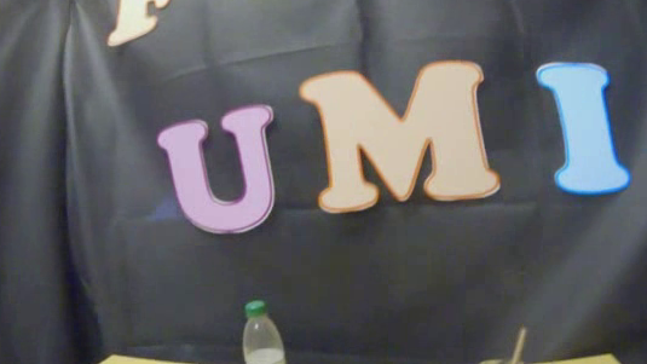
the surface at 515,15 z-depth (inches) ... 28.7
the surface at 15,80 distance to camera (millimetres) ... 952
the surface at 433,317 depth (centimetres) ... 75.2
